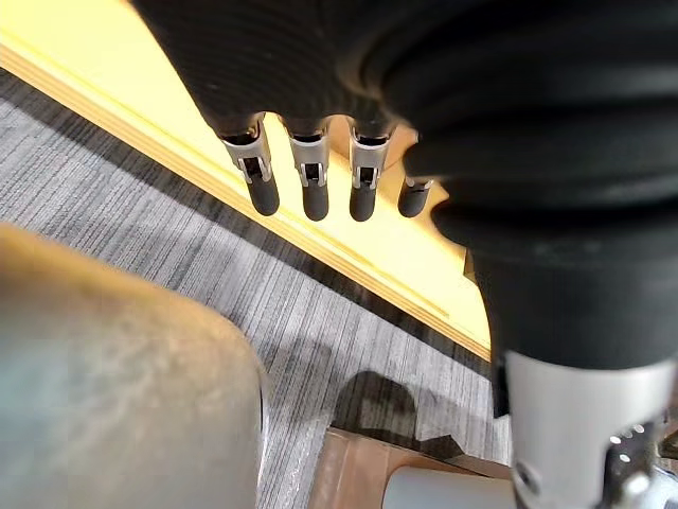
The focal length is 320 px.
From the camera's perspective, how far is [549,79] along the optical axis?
4.0cm

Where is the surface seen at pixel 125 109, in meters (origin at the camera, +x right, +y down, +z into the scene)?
(-0.245, -0.171, 0.351)

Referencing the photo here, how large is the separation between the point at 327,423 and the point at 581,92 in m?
0.652

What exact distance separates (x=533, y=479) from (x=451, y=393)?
0.819m

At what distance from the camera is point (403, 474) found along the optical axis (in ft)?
1.457

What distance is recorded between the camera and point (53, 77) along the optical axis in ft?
1.067

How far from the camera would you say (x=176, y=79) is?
1.280ft

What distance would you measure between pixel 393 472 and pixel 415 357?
1.058 ft

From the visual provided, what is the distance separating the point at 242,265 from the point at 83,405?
464 millimetres

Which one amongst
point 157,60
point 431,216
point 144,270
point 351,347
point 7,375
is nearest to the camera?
point 431,216

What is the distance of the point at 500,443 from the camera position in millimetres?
850

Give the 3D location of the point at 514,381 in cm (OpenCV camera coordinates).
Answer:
(3.1, 2.2, 5.9)

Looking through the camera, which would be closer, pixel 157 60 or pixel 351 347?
pixel 157 60

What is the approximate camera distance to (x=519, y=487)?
0.064m

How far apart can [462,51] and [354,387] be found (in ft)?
2.192

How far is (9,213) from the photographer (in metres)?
0.424

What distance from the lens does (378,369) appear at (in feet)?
2.277

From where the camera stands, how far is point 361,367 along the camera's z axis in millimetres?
671

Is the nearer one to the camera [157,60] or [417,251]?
[157,60]

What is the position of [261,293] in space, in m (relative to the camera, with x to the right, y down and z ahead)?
(-0.161, 0.052, 0.588)

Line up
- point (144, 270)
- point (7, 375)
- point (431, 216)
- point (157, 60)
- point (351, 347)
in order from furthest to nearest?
point (351, 347) > point (144, 270) > point (157, 60) > point (7, 375) > point (431, 216)

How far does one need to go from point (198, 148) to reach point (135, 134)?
6.8 centimetres

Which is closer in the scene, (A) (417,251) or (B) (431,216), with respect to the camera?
(B) (431,216)
